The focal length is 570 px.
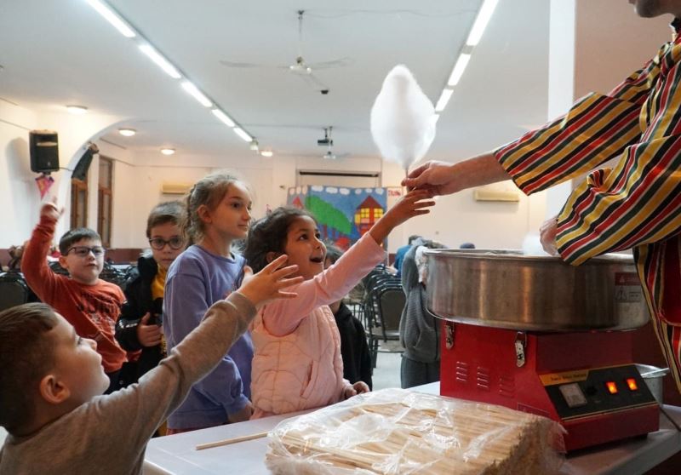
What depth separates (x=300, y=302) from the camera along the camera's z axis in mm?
1439

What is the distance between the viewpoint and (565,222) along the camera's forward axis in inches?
43.1

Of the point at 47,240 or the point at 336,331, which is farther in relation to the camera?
the point at 47,240

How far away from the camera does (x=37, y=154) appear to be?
7.64 meters

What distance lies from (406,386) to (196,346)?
9.14ft

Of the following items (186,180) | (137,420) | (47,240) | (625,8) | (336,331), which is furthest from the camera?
(186,180)

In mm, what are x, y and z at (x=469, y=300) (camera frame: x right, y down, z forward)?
(267, 131, 1175)

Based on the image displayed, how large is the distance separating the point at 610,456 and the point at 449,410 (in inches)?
14.0

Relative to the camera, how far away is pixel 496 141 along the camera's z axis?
33.3 ft

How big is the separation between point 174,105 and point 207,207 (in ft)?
21.1

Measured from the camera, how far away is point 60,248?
2.88 meters

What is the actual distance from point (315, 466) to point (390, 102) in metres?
1.10

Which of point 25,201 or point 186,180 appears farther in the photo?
point 186,180

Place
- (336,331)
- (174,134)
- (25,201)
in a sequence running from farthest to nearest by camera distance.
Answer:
1. (174,134)
2. (25,201)
3. (336,331)

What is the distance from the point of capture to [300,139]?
408 inches

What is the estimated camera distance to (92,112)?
26.6ft

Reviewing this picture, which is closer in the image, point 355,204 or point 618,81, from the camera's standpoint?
point 618,81

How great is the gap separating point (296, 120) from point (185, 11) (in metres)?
4.19

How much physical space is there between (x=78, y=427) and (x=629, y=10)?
2.16 metres

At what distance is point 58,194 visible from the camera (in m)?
8.09

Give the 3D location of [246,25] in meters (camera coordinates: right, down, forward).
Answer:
(-0.80, -1.80, 4.82)

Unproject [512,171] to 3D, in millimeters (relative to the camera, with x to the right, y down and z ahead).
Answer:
(391, -150, 1294)

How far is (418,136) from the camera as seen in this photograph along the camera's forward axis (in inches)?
64.9
